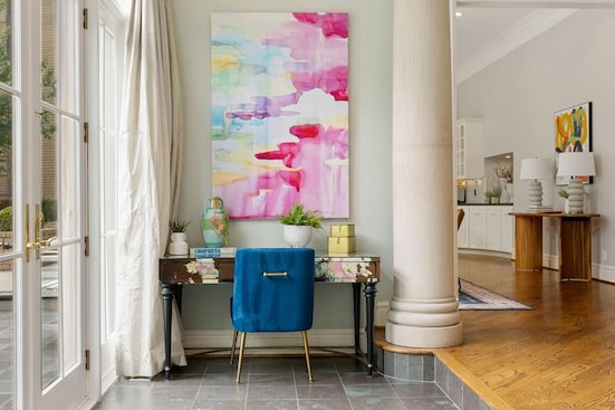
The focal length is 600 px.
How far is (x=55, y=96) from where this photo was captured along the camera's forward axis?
2.76 metres

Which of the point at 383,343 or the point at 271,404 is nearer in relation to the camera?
the point at 271,404

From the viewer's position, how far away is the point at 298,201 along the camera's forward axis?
14.0ft

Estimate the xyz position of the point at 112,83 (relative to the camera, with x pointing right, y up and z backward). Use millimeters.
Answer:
(-1270, 791, -3889)

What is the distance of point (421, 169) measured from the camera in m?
3.77

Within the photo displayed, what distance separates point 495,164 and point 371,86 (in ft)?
22.7

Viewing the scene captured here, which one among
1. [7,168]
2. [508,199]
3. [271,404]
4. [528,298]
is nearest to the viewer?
[7,168]

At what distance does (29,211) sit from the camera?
2.42m

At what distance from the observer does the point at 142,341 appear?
366 cm

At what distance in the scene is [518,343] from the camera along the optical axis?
12.6ft

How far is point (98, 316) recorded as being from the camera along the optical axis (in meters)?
3.30

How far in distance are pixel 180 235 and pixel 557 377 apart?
2.35 meters

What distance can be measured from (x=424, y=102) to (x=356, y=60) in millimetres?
780

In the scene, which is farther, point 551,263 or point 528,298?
point 551,263

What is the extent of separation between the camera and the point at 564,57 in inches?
306

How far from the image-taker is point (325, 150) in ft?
14.0

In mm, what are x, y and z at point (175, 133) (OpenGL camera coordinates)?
(-899, 488, -4092)

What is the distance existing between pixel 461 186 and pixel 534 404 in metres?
9.47

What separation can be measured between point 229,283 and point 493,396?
190 centimetres

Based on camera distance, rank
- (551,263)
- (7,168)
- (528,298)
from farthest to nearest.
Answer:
(551,263), (528,298), (7,168)

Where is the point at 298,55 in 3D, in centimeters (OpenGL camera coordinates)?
(-6, 106, -428)

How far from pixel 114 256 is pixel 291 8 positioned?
2128mm

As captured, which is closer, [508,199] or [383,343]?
[383,343]
